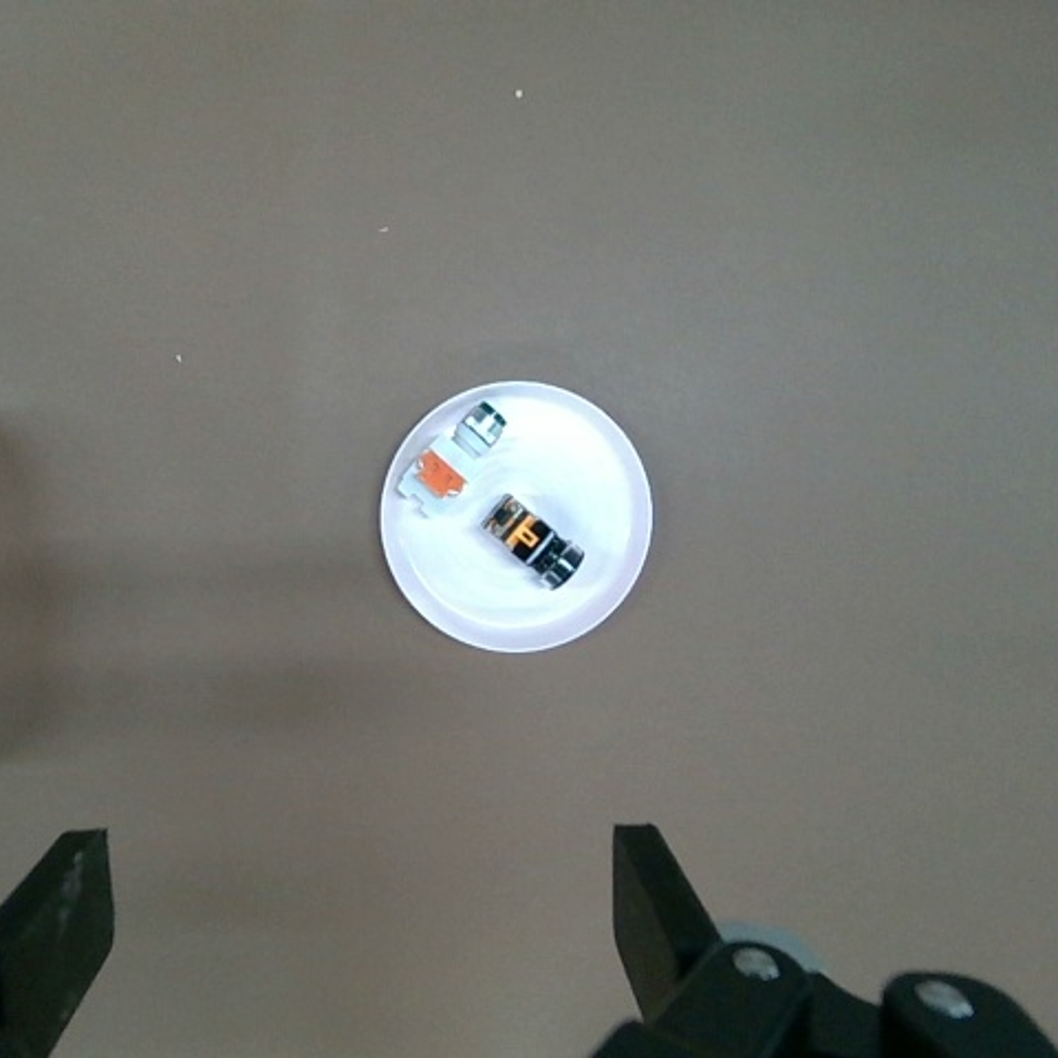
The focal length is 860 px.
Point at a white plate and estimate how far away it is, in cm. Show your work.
Pixel: (567, 461)
Edges: (382, 516), (651, 516)
Apparent size = 651 - 382 = 269 px
Actual size ~ 18.4 cm
Depth = focal length * actual size / apparent size = 860 * 18.4 / 269 = 58.8 cm
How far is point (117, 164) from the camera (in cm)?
58.3
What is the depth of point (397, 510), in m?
0.588
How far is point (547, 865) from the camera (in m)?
0.615
